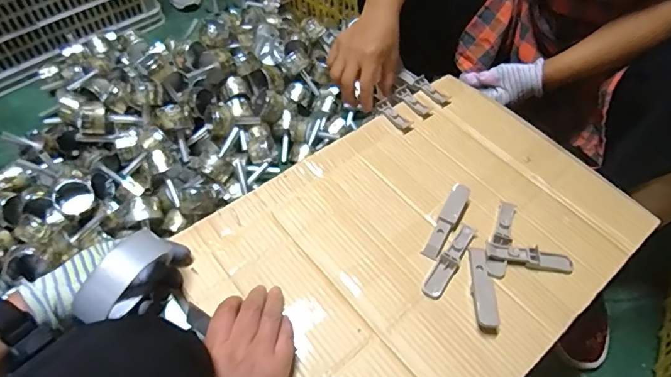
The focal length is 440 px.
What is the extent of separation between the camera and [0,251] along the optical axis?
74.8 cm

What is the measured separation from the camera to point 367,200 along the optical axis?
54.9 cm

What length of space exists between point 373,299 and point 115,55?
868mm

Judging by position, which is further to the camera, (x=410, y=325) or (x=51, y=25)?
(x=51, y=25)

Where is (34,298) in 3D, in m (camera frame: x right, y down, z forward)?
(-0.271, 0.099, 0.397)

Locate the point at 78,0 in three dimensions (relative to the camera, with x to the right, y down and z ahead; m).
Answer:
(-0.611, -0.447, 1.049)

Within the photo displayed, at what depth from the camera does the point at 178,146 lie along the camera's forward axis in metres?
0.842

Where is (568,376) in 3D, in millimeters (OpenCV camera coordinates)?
(355, 287, 678)

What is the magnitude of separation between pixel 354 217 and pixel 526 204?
0.711 ft

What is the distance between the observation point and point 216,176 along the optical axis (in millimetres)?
814

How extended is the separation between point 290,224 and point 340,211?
6.3 cm

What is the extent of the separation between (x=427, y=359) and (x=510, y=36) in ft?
1.952

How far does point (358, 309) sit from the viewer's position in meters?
0.466

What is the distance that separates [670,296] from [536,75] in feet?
1.521

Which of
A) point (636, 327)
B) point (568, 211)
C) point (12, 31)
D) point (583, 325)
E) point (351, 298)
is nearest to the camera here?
point (351, 298)

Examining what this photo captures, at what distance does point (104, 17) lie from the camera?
1109 millimetres

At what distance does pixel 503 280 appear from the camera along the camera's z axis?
491mm

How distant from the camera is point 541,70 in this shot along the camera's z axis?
68.7cm

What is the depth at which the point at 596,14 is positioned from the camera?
0.707 m

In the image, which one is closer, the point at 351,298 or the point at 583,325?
the point at 351,298

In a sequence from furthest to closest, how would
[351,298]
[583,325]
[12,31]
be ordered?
[12,31]
[583,325]
[351,298]

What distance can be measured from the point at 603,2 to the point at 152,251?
74.3 cm

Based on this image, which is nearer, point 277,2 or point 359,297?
point 359,297
